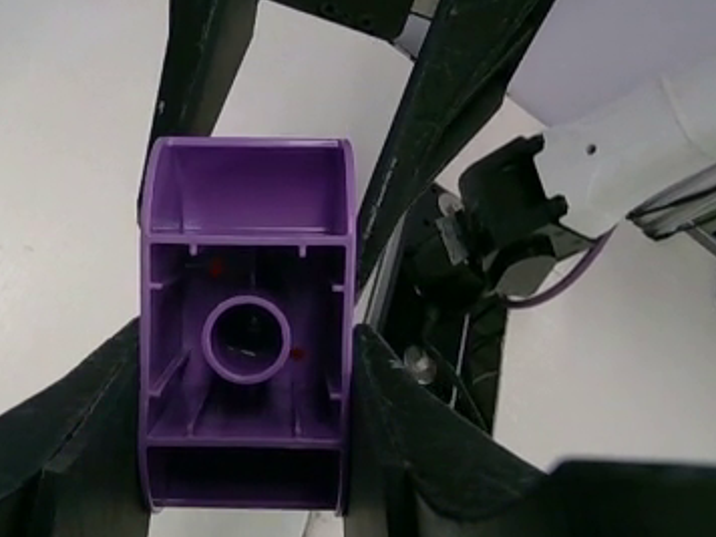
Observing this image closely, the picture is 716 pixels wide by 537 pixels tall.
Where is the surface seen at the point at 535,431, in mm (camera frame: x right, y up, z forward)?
(136, -126, 628)

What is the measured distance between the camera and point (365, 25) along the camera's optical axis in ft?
0.651

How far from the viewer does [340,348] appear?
0.124 metres

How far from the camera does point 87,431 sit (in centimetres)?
9.0

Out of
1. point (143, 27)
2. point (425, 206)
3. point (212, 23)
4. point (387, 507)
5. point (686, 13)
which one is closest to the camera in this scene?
point (387, 507)

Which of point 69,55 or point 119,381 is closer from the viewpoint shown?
point 119,381

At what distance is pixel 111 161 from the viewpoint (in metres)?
0.497

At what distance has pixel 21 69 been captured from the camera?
0.484 meters

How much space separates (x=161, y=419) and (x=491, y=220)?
0.422 m

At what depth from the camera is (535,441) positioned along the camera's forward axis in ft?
2.044

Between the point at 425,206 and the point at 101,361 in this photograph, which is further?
the point at 425,206

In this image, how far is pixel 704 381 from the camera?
813mm

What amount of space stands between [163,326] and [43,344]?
12.88 inches

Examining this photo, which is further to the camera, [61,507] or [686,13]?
[686,13]

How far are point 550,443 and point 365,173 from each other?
257 mm

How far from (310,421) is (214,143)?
0.047 m

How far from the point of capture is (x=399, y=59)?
75.2 centimetres

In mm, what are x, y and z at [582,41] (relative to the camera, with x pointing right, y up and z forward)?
(215, 220, 778)

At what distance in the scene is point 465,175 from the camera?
21.54 inches

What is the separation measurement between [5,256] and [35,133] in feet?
0.297

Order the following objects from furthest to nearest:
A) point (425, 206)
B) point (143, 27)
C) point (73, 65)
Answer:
point (425, 206), point (143, 27), point (73, 65)

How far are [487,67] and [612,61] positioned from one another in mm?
694

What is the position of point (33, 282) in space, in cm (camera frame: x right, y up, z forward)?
(-18.3, -0.8, 42.6)
